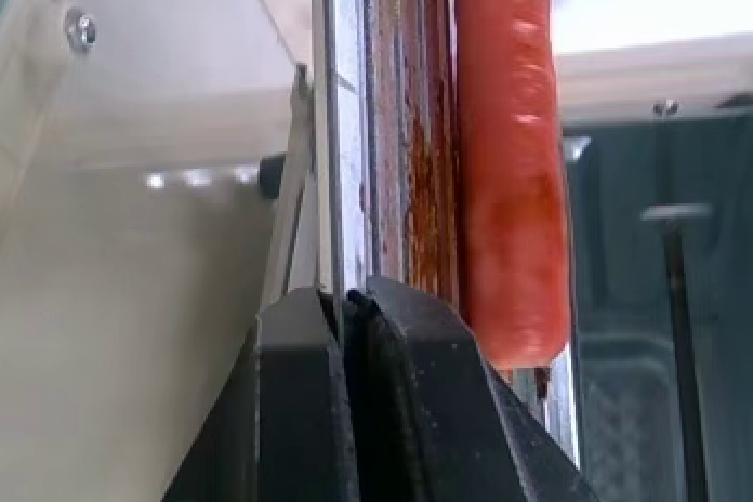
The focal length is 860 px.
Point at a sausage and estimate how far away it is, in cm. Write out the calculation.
Location: (516, 271)
Endpoints: (458, 91), (555, 87)
Apparent size = √((555 − 458)² + (91 − 87)²) = 97 px
Real size ≈ 1.6 cm
Distance from the camera = focal length × real size / apparent size = 860 × 1.6 / 97 = 14.2 cm
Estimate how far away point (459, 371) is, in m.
0.072
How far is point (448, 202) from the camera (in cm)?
14.0
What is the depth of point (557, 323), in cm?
13.9
